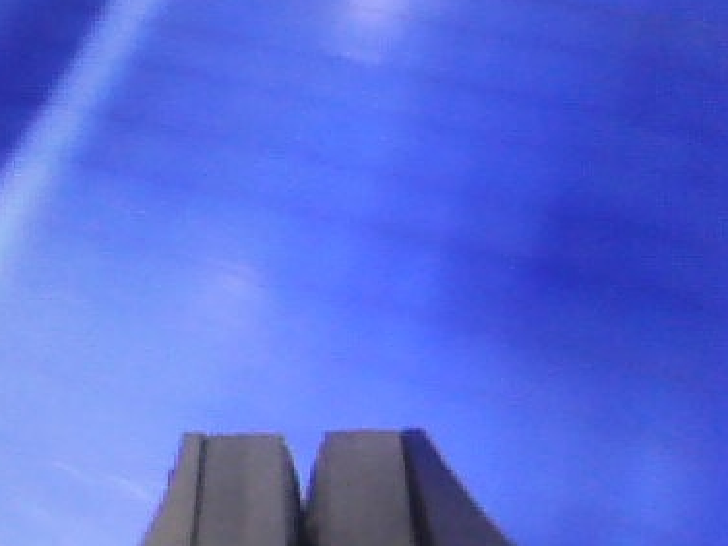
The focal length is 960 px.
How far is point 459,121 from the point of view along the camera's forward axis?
43.0 cm

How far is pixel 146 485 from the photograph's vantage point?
0.330 metres

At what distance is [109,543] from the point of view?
319 mm

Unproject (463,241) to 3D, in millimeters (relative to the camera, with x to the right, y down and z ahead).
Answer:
(40, -13, 394)

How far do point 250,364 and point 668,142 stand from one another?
0.207 metres

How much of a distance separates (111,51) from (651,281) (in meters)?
0.262

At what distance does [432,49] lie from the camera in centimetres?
45.4

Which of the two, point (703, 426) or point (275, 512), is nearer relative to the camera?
point (275, 512)

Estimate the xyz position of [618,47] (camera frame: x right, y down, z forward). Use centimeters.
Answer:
(11.9, -10.6, 45.8)

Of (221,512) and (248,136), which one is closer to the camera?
(221,512)

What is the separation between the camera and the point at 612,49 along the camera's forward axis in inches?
18.00

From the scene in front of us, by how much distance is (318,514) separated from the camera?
9.9 centimetres

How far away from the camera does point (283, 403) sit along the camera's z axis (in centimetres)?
35.0

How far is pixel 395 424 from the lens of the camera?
34.0 cm

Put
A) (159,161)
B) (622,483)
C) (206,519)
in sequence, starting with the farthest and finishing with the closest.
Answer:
1. (159,161)
2. (622,483)
3. (206,519)

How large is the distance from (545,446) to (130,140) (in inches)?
8.49

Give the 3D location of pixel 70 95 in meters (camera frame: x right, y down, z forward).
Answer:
(-0.133, -0.081, 0.427)

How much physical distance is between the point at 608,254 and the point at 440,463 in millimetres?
301

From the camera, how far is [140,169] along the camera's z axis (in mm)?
407

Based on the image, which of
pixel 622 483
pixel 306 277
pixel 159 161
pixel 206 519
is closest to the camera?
pixel 206 519

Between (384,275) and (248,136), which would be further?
(248,136)

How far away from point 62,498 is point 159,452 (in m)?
0.036

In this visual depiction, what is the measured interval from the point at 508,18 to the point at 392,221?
0.136m
